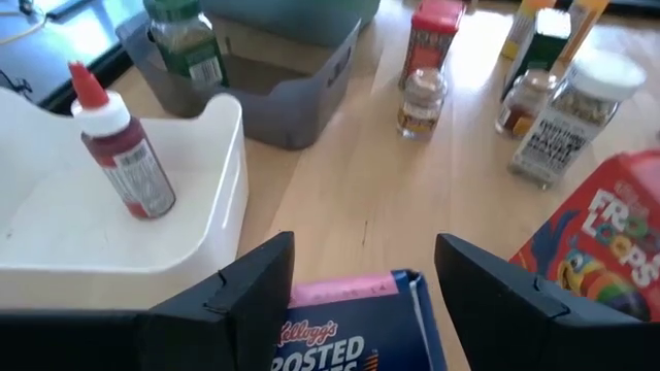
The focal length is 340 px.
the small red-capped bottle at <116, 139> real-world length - 11.5 centimeters
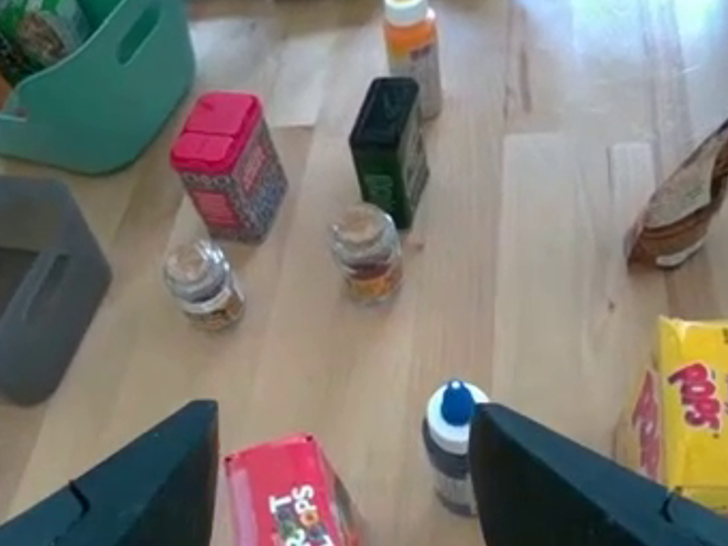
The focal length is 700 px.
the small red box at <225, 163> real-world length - 10.3 centimeters
